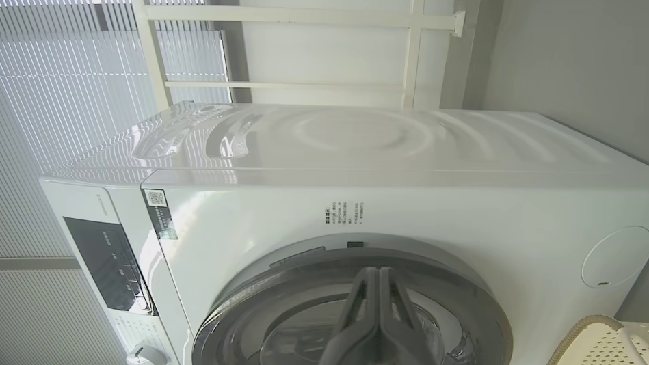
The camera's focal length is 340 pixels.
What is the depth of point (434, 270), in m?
0.372
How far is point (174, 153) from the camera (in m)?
0.426
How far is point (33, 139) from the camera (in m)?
1.076
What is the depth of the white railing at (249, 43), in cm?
93.7
